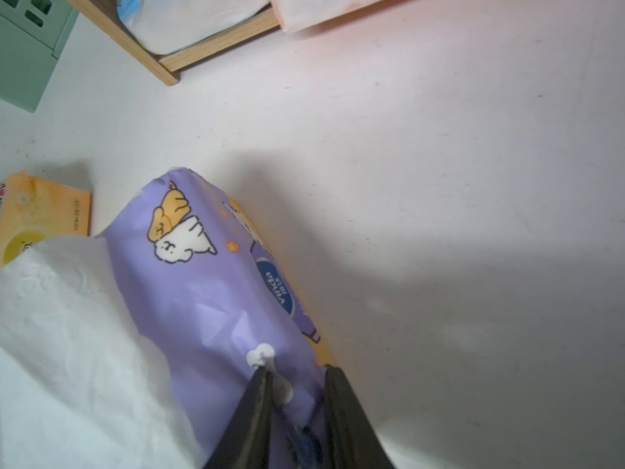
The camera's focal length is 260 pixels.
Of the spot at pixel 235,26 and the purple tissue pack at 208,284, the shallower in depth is the purple tissue pack at 208,284.
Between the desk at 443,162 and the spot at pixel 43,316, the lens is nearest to the spot at pixel 43,316.
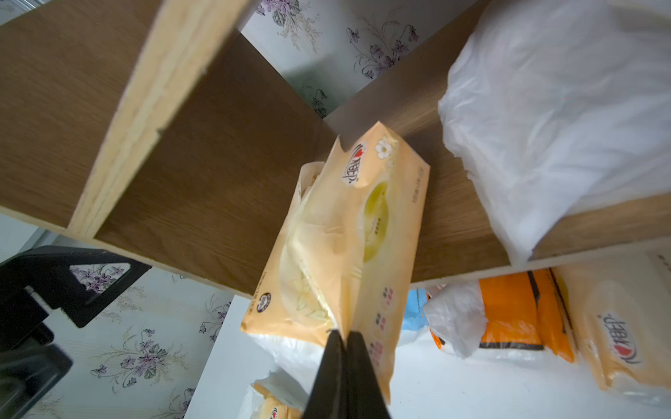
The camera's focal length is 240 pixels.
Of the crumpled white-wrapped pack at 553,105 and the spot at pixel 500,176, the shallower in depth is the crumpled white-wrapped pack at 553,105.
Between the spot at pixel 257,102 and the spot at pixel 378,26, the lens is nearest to the spot at pixel 257,102.
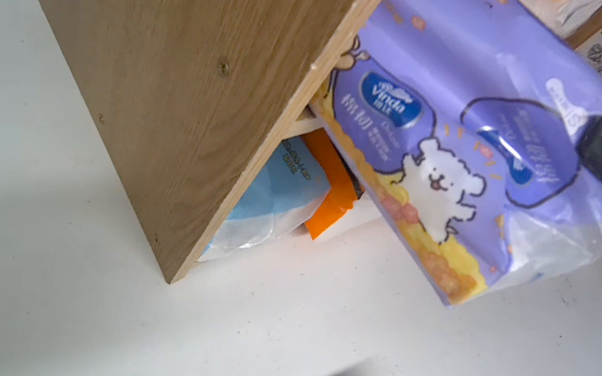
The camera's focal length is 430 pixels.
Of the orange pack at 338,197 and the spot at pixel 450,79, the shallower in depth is the spot at pixel 450,79.
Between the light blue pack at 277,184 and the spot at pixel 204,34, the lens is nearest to the spot at pixel 204,34.
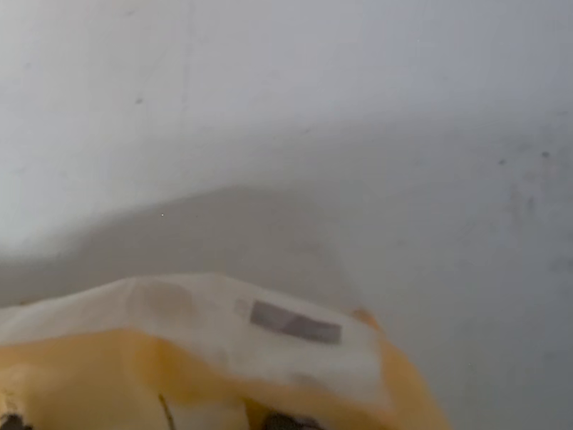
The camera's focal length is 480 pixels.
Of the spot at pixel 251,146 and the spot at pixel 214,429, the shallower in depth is the spot at pixel 214,429.
